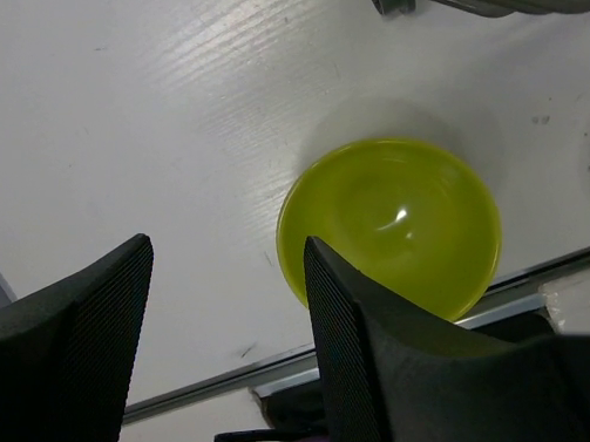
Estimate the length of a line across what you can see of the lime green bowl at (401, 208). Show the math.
Real size ≈ 10.8 cm
Edges: (281, 213), (500, 237)
Size in the image = √((500 − 281)² + (237 − 213)²) = 220 px
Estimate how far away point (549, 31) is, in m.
0.242
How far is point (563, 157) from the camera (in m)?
0.258
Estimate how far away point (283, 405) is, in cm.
33.7
